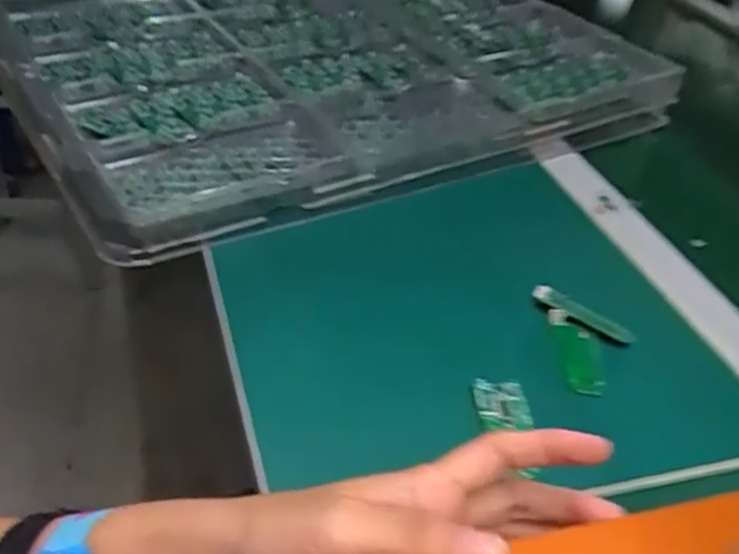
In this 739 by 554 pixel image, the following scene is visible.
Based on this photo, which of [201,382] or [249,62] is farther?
[201,382]

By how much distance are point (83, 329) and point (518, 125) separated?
4.823ft

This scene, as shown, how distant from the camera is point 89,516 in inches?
10.55

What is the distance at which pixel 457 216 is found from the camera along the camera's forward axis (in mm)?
546

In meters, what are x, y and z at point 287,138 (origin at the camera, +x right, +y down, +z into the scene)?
(-0.067, -0.110, 0.560)

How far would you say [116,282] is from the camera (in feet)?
5.30

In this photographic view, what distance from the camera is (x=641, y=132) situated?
0.69 metres

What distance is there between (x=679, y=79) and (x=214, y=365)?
122.9 centimetres

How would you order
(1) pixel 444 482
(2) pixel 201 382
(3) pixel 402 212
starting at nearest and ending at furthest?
(1) pixel 444 482, (3) pixel 402 212, (2) pixel 201 382

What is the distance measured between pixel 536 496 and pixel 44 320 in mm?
1813

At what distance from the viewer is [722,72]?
104.8 cm

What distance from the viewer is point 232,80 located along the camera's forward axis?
60.8cm

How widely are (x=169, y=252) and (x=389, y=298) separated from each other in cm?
19.1

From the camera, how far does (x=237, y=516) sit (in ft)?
0.80

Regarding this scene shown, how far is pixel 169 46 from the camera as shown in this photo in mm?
667

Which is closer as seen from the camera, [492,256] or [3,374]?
[492,256]

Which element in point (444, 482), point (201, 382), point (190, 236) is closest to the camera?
point (444, 482)

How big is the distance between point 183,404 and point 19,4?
4.147 ft

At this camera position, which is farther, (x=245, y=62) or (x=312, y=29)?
(x=312, y=29)

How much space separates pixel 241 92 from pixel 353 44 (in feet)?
0.51

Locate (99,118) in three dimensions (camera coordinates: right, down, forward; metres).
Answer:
(-0.212, -0.124, 0.539)

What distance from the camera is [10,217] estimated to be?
5.068 ft

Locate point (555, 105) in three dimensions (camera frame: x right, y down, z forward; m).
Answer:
(0.159, -0.146, 0.621)
